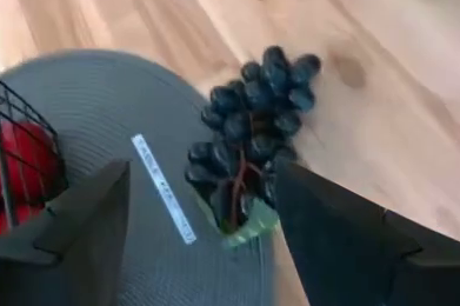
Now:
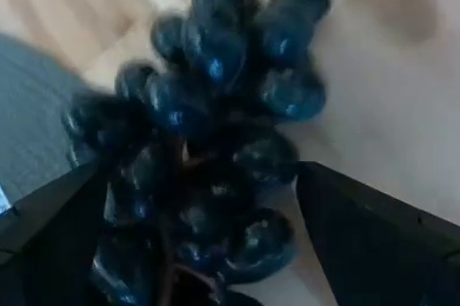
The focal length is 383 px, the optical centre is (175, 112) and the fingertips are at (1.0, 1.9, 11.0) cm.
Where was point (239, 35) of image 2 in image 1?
[284, 74]
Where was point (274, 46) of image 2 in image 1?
[297, 80]
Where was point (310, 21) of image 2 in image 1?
[311, 72]
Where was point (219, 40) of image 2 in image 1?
[273, 73]
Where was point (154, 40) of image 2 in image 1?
[243, 73]
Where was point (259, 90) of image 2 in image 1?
[289, 96]
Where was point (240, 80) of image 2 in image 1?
[282, 91]
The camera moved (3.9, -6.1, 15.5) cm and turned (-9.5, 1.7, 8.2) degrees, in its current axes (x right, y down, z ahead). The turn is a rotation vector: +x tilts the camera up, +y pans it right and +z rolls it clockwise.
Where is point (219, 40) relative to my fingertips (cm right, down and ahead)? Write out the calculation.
Same point in image 1: (273, 73)
Lens distortion: too large to triangulate
Depth ~ 10.2 cm
Right of the camera = (x - centre x) * depth / focal length = (219 - 175) * 10.2 / 383 = 1.2 cm
Down from the camera = (y - centre y) * depth / focal length = (40 - 112) * 10.2 / 383 = -1.9 cm
From the fingertips = (right, down, depth) - fingertips = (1.2, -1.9, 10.2) - (1.0, 1.9, 11.0) = (0.2, -3.8, -0.8) cm
If I closed now, would that point be between the fingertips? no
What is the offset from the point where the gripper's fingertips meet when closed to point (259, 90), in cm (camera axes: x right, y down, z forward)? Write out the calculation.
Same point in image 1: (289, 96)
Lens distortion: small
Corrected for the turn = (289, 96) rotated by (9.5, -1.7, -8.2) degrees = (271, 16)
Shift in y = 16 - 90 = -74 px
Pixels from centre = 16 - 112 = -96 px
Depth = (focal length * move down - pixels from centre * move ahead) / shift = (383 * (-6.1) - (-96) * 15.5) / (-74) = (-2336.3 - (-1488)) / (-74) = -848.3 / (-74) = 11.5 cm
Right of the camera = (x - centre x) * depth / focal length = (259 - 175) * 11.5 / 383 = 2.5 cm
Down from the camera = (y - centre y) * depth / focal length = (90 - 112) * 11.5 / 383 = -0.7 cm
From the fingertips = (right, down, depth) - fingertips = (2.5, -0.7, 11.5) - (1.0, 1.9, 11.0) = (1.5, -2.6, 0.5) cm
If I closed now, would that point be between the fingertips? no
